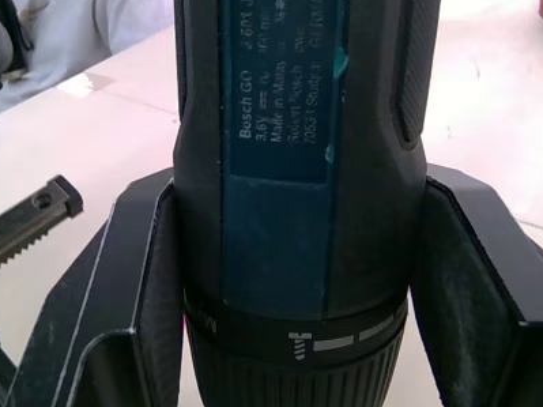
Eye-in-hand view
In camera coordinates, point (240,135) has a depth of 6.9 cm.
The distance from the camera to point (357,185) is 7.1 cm.
The straight-line distance between point (240,135) and point (357,185) is 1.7 cm.
The estimated depth of point (183,256) from the camera is 8.6 cm.
Along the camera's viewing axis, point (177,252) is 8.5 cm out.
Relative to the camera, point (229,296) sits at a depth of 8.0 cm.
Measured point to point, point (177,252) and point (247,98) are 3.0 cm apart.
As the crow flies, point (183,256) to point (229,296) is 1.1 cm.
